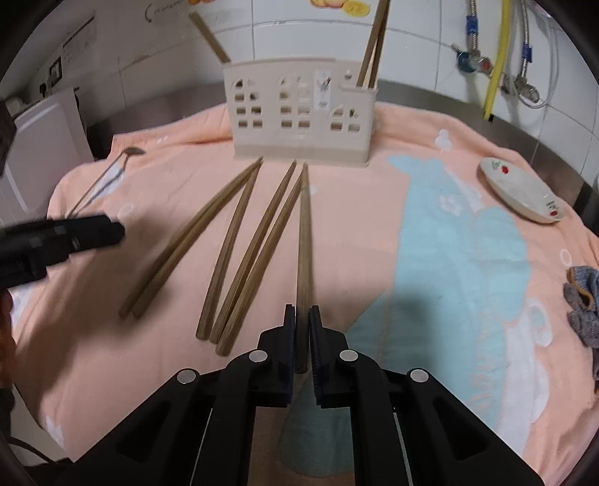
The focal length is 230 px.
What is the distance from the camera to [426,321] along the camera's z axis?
0.440ft

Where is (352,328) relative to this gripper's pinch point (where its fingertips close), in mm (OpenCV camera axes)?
(32, 10, 6)

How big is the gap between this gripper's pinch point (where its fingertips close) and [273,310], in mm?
23

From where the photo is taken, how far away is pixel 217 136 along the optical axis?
348mm

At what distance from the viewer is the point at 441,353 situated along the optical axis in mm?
117

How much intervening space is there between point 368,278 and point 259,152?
0.229 meters

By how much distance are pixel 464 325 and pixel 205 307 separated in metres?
0.182

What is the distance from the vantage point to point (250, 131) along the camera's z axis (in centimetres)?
27.2

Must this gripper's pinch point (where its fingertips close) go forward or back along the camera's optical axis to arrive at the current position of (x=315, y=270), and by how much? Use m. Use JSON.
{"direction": "forward", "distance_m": 0.038}

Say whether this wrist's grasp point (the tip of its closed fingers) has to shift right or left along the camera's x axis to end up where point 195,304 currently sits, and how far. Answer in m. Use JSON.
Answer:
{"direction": "left", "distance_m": 0.073}

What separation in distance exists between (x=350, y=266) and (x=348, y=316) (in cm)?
4.2

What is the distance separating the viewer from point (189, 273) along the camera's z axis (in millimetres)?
166

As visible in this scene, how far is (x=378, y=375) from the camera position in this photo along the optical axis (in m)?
0.065

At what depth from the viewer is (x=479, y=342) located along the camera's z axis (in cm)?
11.7

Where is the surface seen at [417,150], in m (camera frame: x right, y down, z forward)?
(0.208, -0.183, 0.336)

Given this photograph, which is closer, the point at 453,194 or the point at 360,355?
the point at 360,355

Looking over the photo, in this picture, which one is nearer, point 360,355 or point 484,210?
point 360,355

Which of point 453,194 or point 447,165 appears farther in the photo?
point 447,165

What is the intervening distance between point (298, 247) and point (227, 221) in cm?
7.4

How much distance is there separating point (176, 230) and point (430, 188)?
0.976 ft

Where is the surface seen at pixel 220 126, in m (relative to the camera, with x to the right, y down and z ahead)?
(-0.134, -0.219, 0.336)

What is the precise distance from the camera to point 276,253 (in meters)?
0.179

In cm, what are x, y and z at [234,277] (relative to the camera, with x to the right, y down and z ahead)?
(-4.6, 1.6, 16.1)

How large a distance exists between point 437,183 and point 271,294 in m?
0.266

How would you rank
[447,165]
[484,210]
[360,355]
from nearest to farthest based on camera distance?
[360,355]
[484,210]
[447,165]

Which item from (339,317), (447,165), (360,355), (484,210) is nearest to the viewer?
(360,355)

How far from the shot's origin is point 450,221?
20.8cm
